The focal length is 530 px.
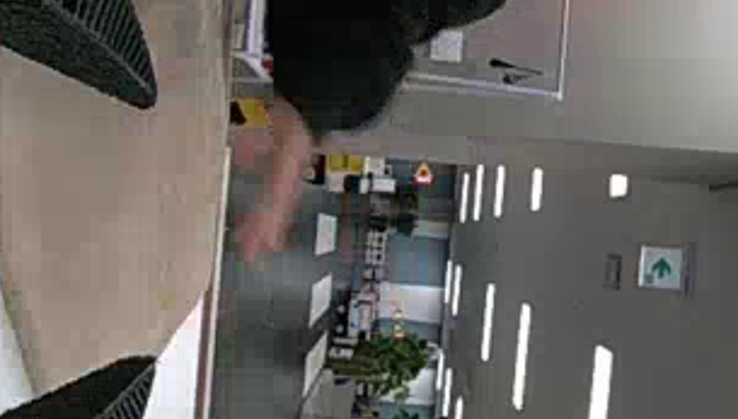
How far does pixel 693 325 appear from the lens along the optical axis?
2.90m

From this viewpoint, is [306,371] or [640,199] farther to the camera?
[306,371]

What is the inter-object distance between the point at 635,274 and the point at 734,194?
1121mm

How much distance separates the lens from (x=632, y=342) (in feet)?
11.75

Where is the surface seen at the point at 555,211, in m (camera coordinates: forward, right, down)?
(5.653, 1.995, 0.031)

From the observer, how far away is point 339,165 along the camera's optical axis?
5063 millimetres

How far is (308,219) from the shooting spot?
5894mm

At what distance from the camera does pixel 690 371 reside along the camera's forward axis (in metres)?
2.87

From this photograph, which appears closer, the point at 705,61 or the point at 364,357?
the point at 705,61

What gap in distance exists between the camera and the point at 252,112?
217.2 cm

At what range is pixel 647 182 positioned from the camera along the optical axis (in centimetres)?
358.4

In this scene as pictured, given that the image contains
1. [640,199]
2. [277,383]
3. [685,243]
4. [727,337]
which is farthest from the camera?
[277,383]

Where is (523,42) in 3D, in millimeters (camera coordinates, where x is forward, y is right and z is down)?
(2126, 617, -666)

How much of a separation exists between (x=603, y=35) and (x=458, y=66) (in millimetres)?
580

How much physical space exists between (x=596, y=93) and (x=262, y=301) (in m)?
2.93

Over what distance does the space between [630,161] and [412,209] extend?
595.2 cm

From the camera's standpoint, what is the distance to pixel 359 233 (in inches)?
313.44

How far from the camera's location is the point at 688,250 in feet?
9.74

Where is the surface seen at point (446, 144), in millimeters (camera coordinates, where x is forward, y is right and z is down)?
(2359, 343, -289)

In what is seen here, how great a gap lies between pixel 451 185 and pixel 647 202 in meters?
4.79

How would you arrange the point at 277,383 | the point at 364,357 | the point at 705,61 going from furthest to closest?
the point at 364,357, the point at 277,383, the point at 705,61

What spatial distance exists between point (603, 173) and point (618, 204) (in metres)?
1.49

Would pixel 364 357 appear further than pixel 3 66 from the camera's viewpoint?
Yes
